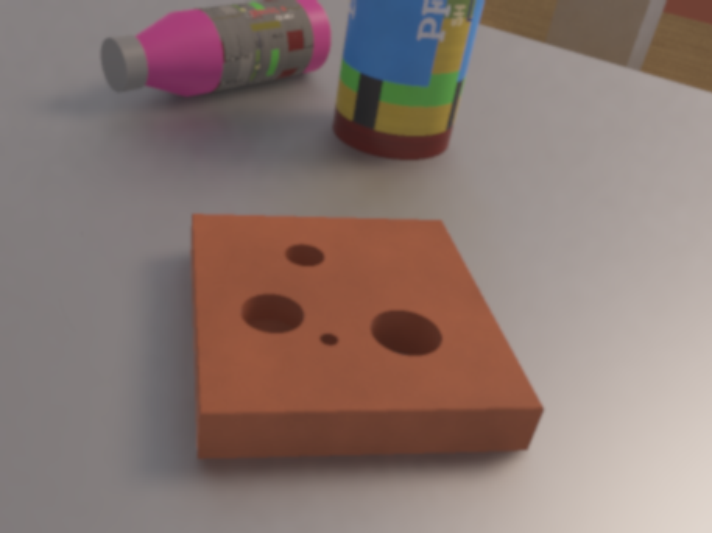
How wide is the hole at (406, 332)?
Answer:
2.5 cm
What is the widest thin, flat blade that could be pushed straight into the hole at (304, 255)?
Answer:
1.6 cm
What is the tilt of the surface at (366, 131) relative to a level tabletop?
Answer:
89°
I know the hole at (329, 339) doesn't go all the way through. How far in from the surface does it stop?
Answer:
0.4 cm
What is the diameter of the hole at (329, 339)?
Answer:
0.6 cm
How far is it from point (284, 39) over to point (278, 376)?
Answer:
28.8 cm
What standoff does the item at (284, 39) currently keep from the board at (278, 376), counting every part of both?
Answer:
14.2 cm
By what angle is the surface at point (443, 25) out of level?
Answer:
90°
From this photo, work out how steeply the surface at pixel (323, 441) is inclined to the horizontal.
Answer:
90°
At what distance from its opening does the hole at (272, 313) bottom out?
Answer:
1.2 cm
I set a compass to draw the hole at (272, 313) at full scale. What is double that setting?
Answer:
2.3 cm
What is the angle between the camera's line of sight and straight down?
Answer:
57°
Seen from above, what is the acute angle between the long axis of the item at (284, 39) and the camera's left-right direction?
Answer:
44°
